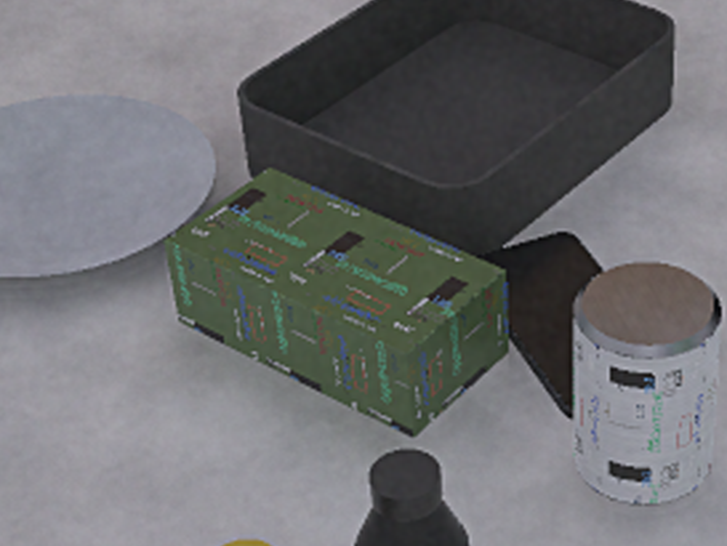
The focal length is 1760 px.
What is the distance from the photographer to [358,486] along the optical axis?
940 mm

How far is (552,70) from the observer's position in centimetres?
124.4

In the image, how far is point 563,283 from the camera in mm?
1047

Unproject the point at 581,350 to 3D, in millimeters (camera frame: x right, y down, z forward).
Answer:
(107, 38, 869)

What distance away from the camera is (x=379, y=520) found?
744 millimetres

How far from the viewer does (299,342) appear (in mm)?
986

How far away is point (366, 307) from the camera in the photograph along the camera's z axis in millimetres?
960

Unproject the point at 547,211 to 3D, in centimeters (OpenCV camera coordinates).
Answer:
(11.6, -3.9, 111.9)

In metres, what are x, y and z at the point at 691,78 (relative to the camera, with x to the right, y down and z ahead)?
(0.229, -0.138, 1.230)

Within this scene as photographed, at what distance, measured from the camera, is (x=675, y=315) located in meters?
0.858

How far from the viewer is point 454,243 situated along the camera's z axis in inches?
42.10

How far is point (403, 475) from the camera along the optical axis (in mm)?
738
